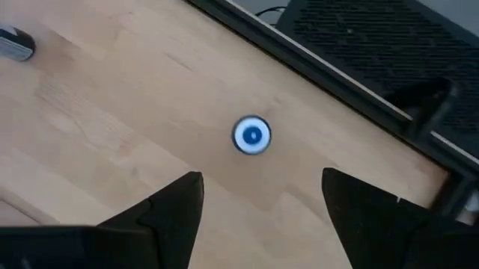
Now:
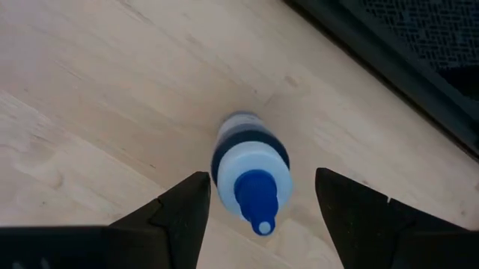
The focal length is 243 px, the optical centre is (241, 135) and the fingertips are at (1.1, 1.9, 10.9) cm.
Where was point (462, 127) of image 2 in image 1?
[392, 123]
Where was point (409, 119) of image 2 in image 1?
[359, 122]
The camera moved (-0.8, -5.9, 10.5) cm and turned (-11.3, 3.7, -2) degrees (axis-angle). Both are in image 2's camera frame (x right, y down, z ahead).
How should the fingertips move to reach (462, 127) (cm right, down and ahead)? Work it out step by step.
Match in image 1: (392, 123)
Lens distortion: small
Corrected for the turn = (392, 123) rotated by (11.3, -3.7, 2) degrees = (376, 80)
Shift in x = 376 - 462 = -86 px
Pixels from centre = 376 - 241 = 135 px
Depth = (focal length * move right - pixels from centre * move ahead) / shift = (243 * (-0.8) - 135 * 10.5) / (-86) = (-194.4 - 1417.5) / (-86) = -1611.9 / (-86) = 18.7 cm
Right of the camera: about 17.3 cm
Down from the camera: about -0.6 cm
From the fingertips = (right, down, depth) - fingertips = (17.3, -0.6, 18.7) - (1.1, 1.9, 10.9) = (16.2, -2.5, 7.8) cm
Between the fingers? no
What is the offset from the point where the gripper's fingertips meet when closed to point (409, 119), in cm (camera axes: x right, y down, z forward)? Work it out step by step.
Match in image 1: (359, 122)
Lens distortion: small
Corrected for the turn = (359, 122) rotated by (11.3, -3.7, 2) degrees = (344, 78)
Shift in x = 344 - 409 = -65 px
Pixels from centre = 344 - 241 = 103 px
Depth = (focal length * move right - pixels from centre * move ahead) / shift = (243 * (-0.8) - 103 * 10.5) / (-65) = (-194.4 - 1081.5) / (-65) = -1275.9 / (-65) = 19.6 cm
Right of the camera = (x - centre x) * depth / focal length = (409 - 241) * 19.6 / 243 = 13.6 cm
Down from the camera = (y - centre y) * depth / focal length = (119 - 135) * 19.6 / 243 = -1.3 cm
From the fingertips = (right, down, depth) - fingertips = (13.6, -1.3, 19.6) - (1.1, 1.9, 10.9) = (12.5, -3.2, 8.7) cm
Between the fingers? no
